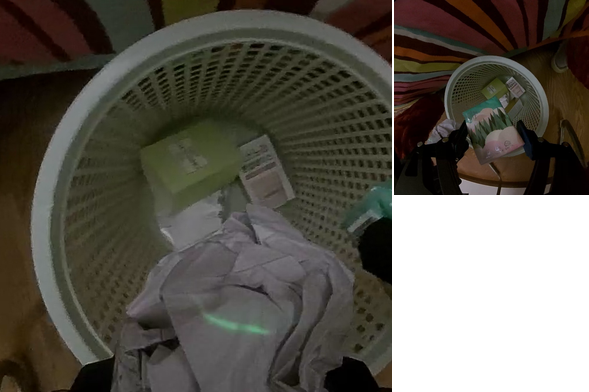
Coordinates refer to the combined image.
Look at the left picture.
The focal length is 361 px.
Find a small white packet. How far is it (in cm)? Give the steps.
Pixel: (267, 170)
Endpoints: (242, 184), (282, 165)
Apparent size = √((282 - 242)² + (184 - 165)²) = 44 px
Real size ≈ 4.7 cm
Distance from the camera = focal length · real size / apparent size = 361 · 4.7 / 44 = 38.6 cm
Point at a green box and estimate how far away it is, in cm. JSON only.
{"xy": [188, 165], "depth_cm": 31.9}
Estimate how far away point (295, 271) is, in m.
0.088
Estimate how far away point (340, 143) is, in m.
0.271
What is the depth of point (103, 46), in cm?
20.8
